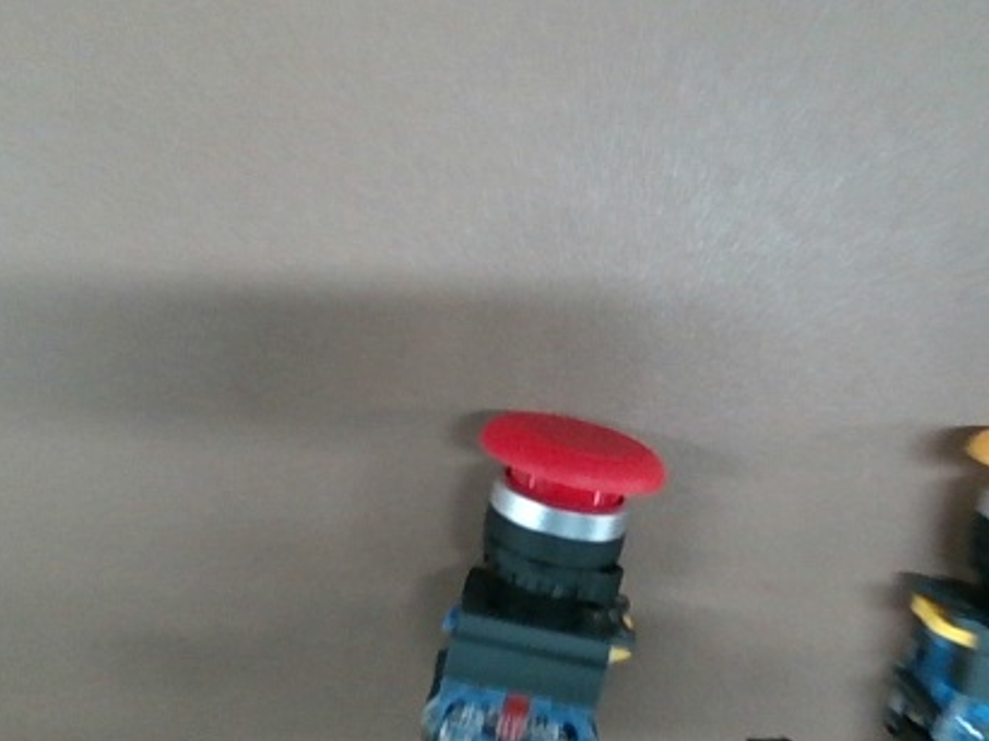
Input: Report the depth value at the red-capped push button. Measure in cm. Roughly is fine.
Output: About 18 cm
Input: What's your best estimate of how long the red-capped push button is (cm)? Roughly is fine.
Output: About 4 cm
